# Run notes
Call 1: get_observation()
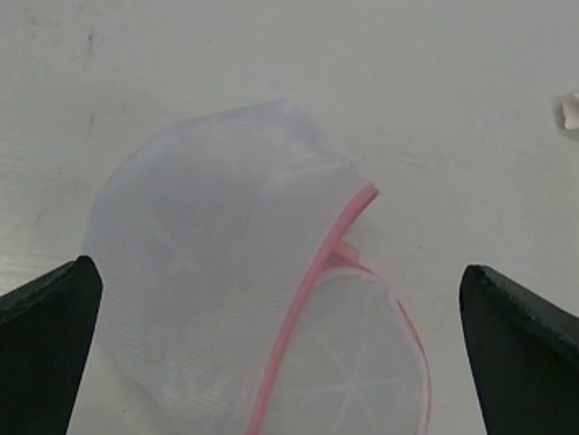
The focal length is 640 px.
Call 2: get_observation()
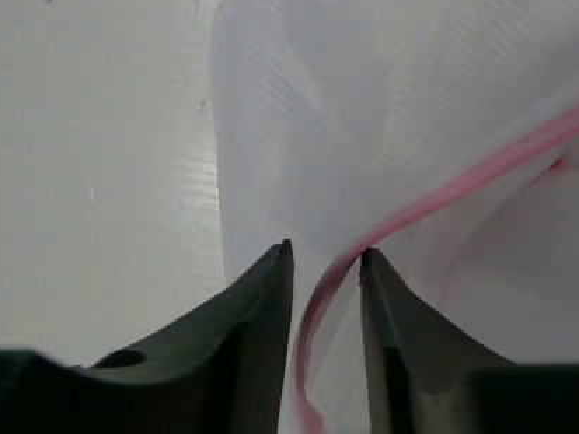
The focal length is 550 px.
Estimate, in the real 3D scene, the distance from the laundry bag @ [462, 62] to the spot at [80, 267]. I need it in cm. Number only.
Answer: 19.9
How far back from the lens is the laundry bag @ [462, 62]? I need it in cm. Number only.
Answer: 16.5
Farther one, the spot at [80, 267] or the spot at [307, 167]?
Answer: spot at [80, 267]
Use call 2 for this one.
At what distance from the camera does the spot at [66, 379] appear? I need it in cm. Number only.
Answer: 4.2
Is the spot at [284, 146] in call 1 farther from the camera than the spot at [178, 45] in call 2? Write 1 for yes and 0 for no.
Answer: 1
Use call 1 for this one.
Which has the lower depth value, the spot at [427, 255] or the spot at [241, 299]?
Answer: spot at [241, 299]
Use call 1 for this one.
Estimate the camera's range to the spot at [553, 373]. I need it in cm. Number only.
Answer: 9.7
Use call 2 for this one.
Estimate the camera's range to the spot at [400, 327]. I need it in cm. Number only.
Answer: 8.9
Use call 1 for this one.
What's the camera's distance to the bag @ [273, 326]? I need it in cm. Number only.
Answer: 42.1
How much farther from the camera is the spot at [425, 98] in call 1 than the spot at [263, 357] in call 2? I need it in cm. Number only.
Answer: 40.6
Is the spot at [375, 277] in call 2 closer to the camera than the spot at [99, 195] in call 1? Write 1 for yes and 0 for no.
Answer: 1
